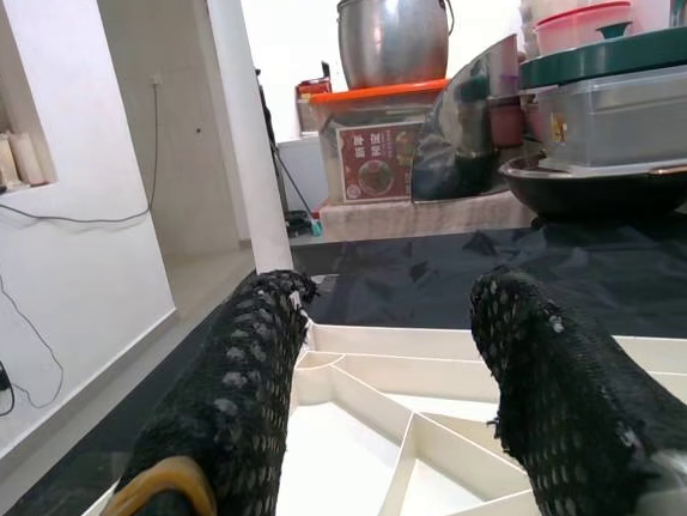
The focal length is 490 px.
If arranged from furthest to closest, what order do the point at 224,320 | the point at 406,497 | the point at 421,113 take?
the point at 421,113 > the point at 406,497 > the point at 224,320

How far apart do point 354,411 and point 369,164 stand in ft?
2.64

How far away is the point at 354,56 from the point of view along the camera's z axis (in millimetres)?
1111

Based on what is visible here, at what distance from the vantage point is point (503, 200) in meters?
1.04

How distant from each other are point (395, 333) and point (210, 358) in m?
0.38

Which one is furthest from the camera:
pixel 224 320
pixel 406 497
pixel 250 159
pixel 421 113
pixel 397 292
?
pixel 421 113

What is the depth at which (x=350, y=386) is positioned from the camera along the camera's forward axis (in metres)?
0.39

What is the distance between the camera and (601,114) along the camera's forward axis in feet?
2.28

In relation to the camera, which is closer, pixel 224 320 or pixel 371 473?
pixel 224 320

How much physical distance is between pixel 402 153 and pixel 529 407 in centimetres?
104.7

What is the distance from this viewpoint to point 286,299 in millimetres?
90

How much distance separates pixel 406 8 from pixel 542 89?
1.343 feet

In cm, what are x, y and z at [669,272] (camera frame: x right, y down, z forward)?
(36.2, 1.6, 52.8)

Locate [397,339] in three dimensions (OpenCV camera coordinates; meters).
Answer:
(0.050, 0.074, 0.439)

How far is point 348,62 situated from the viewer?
1.13 metres

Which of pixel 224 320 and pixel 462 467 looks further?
pixel 462 467

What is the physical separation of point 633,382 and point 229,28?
39.8 cm

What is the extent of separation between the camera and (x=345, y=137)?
1101 mm

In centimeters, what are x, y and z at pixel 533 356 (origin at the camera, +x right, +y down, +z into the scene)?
(3.0, 1.5, 7.6)

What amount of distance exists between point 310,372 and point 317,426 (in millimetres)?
46

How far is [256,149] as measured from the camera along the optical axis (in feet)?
1.33

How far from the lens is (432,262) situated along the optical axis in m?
0.67

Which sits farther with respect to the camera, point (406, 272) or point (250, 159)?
point (406, 272)
